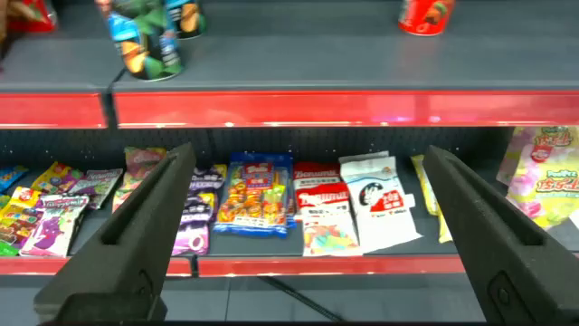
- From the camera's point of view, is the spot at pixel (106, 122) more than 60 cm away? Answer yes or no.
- no
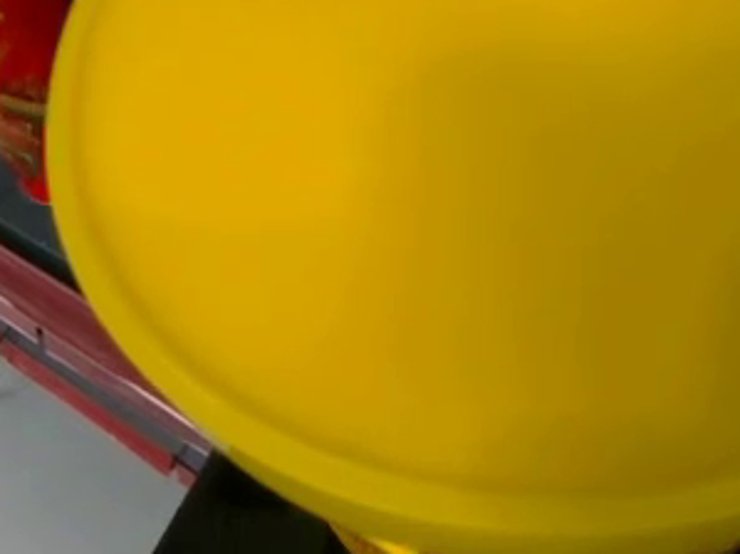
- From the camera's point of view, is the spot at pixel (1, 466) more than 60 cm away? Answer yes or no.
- yes
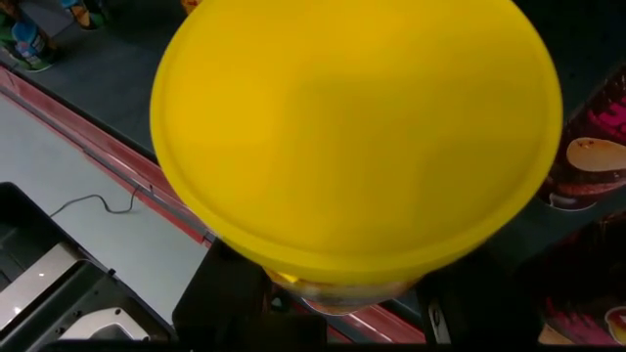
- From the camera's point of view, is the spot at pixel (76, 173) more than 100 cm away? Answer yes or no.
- yes
